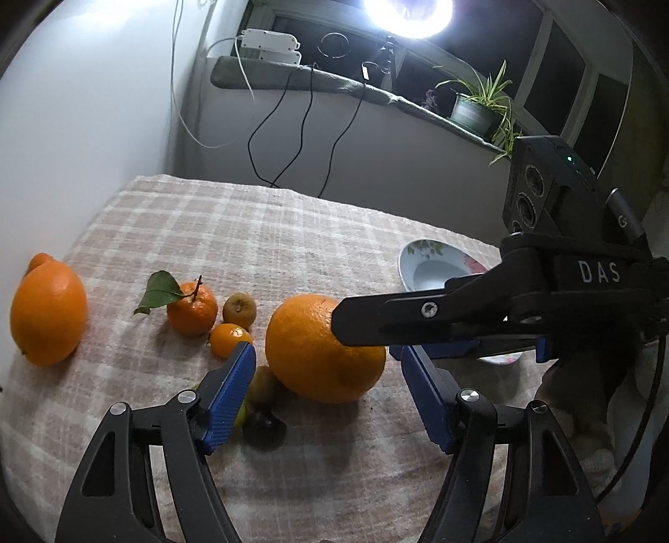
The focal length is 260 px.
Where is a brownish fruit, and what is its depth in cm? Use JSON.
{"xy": [240, 306], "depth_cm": 17.3}
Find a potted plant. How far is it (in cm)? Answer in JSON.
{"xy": [481, 110], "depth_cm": 54.8}
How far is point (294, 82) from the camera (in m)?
0.438
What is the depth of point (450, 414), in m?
0.067
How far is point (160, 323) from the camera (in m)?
0.158
